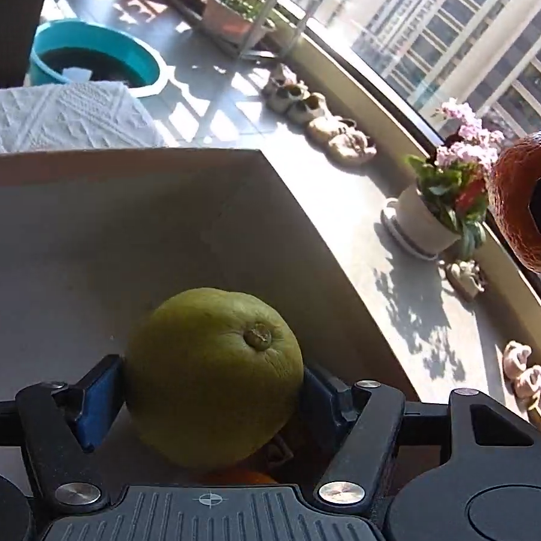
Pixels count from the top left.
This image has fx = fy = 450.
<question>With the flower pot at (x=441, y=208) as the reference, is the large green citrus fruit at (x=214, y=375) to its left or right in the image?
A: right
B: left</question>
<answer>B</answer>
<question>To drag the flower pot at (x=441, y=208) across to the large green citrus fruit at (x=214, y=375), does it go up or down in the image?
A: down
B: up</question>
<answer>A</answer>
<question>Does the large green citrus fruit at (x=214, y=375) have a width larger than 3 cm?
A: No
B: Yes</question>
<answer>B</answer>
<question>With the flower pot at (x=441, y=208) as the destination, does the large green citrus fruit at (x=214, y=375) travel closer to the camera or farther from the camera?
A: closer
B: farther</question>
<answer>B</answer>
